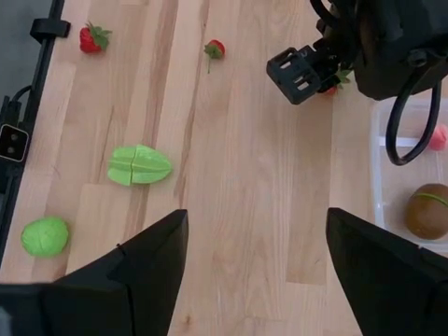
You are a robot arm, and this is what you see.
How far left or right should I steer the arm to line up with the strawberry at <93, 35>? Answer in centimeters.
19.7 centimeters to the left
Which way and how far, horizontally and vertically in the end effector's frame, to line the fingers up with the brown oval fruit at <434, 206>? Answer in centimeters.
21.7 centimeters to the right and 9.7 centimeters down
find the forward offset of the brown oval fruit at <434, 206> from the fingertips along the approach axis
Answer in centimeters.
19.7 centimeters
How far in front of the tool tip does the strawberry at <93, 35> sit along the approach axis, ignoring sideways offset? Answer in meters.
0.366 meters
